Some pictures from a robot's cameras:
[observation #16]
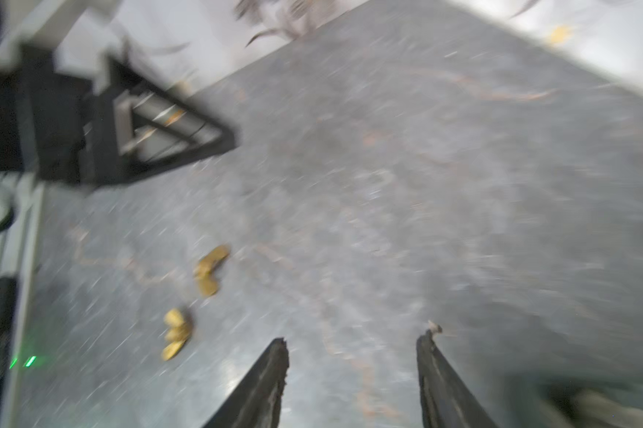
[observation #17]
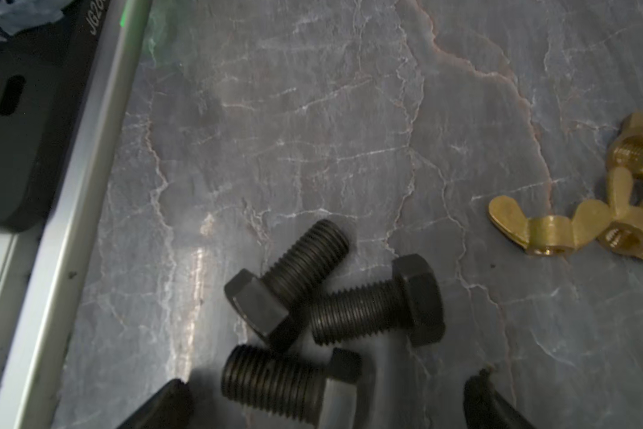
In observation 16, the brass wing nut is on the left.
